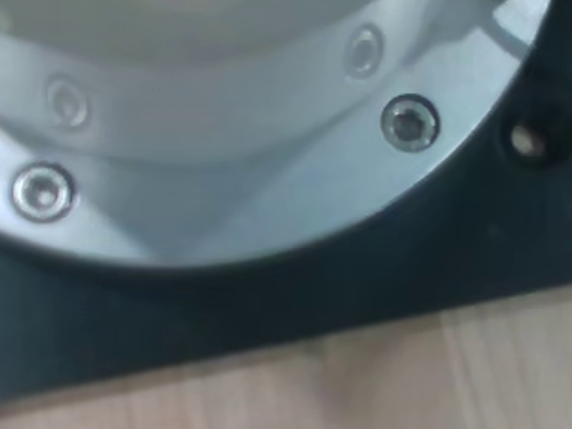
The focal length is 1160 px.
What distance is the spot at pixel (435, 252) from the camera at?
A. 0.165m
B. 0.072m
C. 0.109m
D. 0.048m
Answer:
A
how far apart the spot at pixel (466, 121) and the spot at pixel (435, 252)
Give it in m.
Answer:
0.019m
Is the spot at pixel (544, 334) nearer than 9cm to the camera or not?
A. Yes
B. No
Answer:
B
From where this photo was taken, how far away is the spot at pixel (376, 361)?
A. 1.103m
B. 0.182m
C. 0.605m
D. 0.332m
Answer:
B
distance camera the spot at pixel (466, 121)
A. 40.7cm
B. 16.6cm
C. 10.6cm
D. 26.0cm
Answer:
B
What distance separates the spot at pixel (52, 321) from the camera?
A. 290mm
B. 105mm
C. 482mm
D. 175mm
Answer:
D
